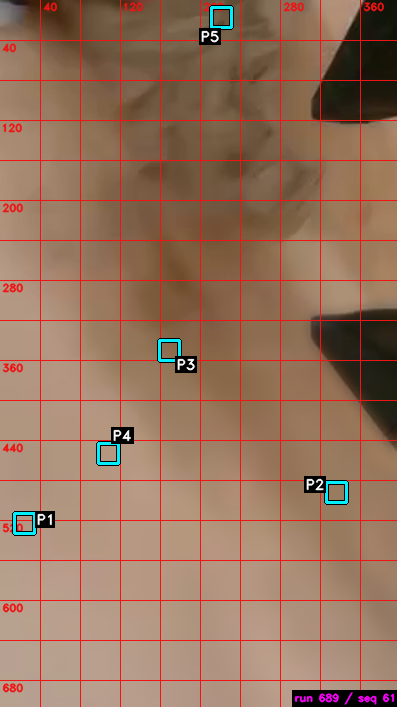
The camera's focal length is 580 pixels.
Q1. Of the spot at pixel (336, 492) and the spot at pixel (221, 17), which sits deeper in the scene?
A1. the spot at pixel (336, 492)

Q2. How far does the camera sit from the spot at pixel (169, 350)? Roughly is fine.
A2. 7 inches

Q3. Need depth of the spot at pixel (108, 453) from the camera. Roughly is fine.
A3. 7 inches

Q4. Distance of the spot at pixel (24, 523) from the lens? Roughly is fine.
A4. 7 inches

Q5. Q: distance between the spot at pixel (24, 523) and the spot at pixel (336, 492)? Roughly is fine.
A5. 4 inches

